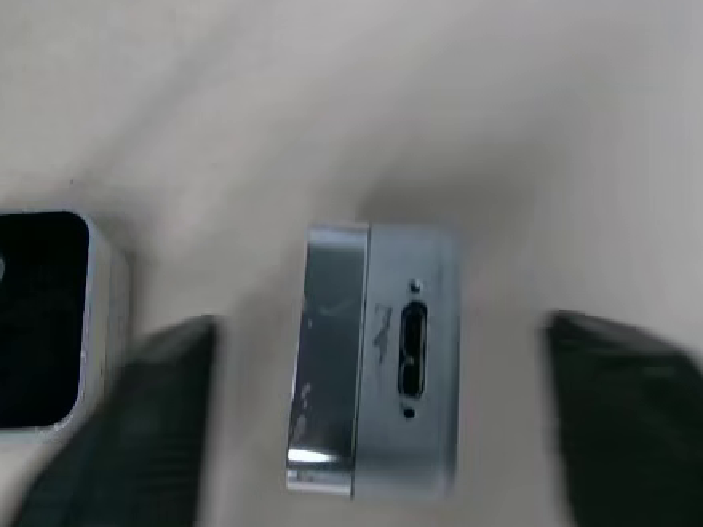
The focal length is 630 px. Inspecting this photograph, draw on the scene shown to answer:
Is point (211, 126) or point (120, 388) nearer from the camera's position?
point (120, 388)

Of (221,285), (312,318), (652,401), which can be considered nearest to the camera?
(652,401)

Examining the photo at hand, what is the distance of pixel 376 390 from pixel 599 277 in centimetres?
6.4

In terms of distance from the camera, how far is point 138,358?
89mm

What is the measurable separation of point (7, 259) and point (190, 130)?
52mm

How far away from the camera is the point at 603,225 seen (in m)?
0.14

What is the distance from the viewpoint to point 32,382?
0.11 m

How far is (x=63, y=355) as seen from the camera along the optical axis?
110 mm

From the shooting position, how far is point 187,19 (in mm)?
158

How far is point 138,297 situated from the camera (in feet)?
0.43

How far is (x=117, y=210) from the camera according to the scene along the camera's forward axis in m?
0.14

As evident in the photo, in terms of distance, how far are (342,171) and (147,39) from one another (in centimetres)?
6.1

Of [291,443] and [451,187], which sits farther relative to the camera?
[451,187]

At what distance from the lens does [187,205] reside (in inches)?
5.52

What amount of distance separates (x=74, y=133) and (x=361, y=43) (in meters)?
0.07

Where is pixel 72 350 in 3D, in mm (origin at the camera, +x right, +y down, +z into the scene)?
(-50, 16, 110)

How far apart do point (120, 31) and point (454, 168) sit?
9.0cm

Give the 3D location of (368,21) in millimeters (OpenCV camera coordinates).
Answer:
(4, -60, 159)

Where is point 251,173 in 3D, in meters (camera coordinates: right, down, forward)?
(-0.023, -0.020, 0.143)

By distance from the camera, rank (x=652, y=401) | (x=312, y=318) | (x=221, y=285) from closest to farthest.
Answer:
(x=652, y=401)
(x=312, y=318)
(x=221, y=285)

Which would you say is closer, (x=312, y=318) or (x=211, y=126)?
(x=312, y=318)

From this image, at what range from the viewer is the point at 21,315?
11.2 cm

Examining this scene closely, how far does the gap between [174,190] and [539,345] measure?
0.277 feet
